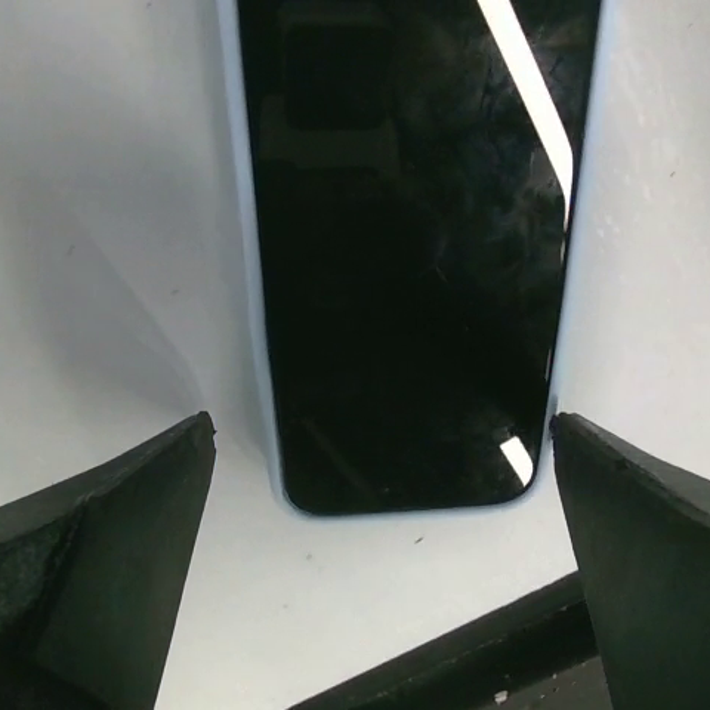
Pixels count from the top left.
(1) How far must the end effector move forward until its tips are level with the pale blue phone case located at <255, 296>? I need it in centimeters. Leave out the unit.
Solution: 2.0
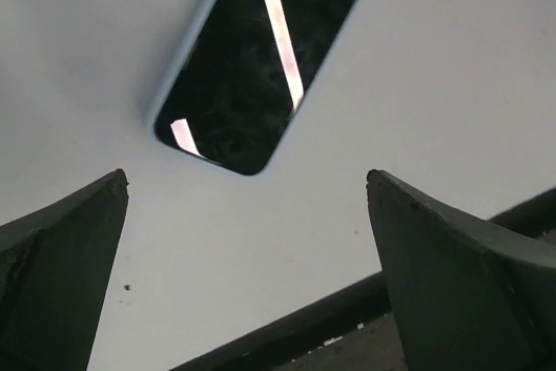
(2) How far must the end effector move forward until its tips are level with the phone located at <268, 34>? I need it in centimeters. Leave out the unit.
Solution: 9.4
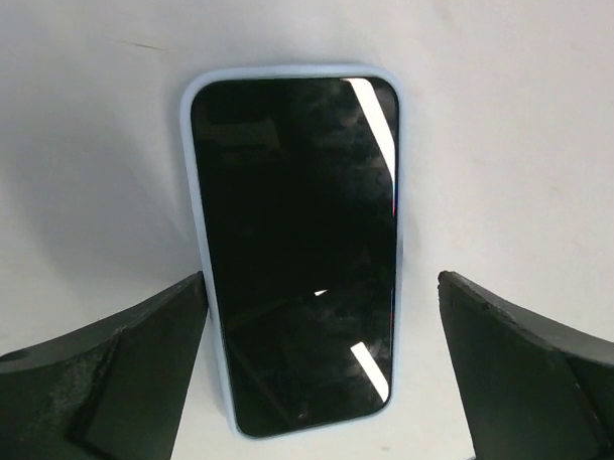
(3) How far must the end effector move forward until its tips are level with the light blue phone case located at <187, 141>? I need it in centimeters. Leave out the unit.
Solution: 2.3
